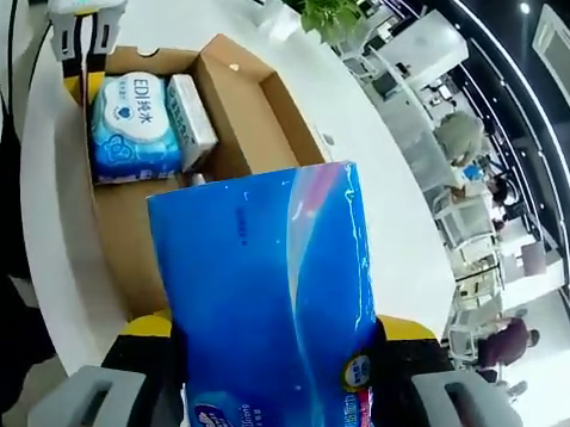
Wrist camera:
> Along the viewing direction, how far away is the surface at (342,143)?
From where the picture was taken, the surface at (342,143) is about 64.2 centimeters away.
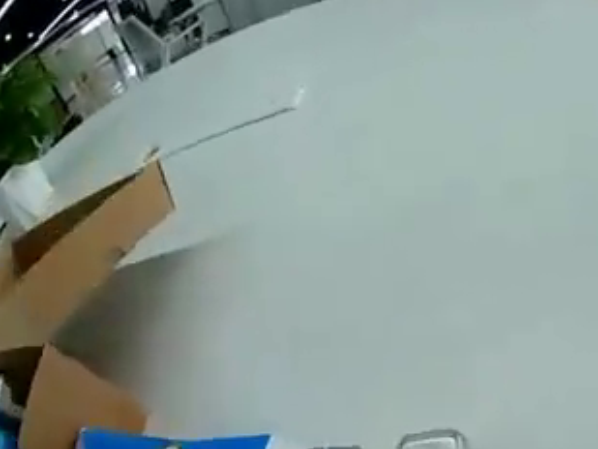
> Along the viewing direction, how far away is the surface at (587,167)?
From where the picture was taken, the surface at (587,167) is about 23.1 centimeters away.
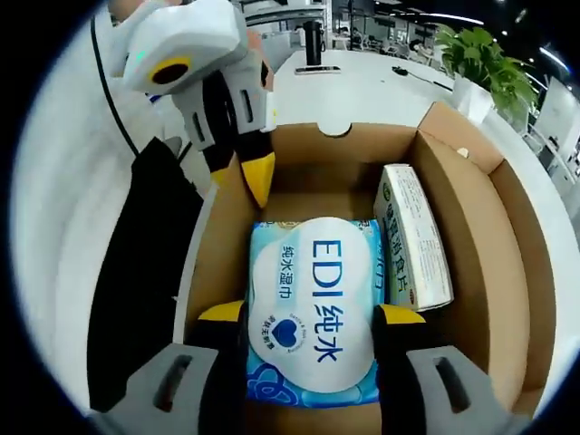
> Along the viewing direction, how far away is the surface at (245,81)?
From where the picture was taken, the surface at (245,81) is about 10.4 centimeters away.
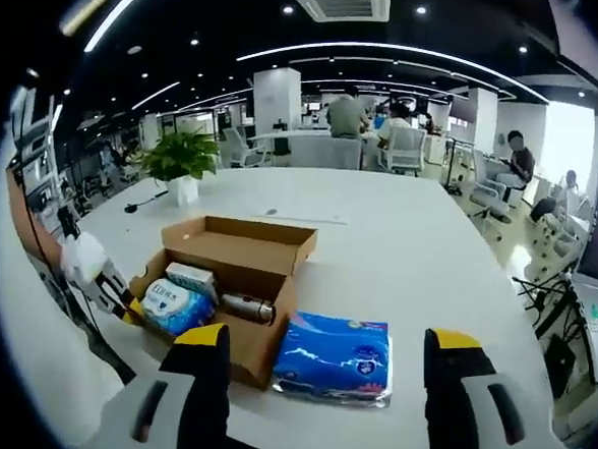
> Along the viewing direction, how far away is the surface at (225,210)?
From where the picture was taken, the surface at (225,210) is about 76.5 centimeters away.
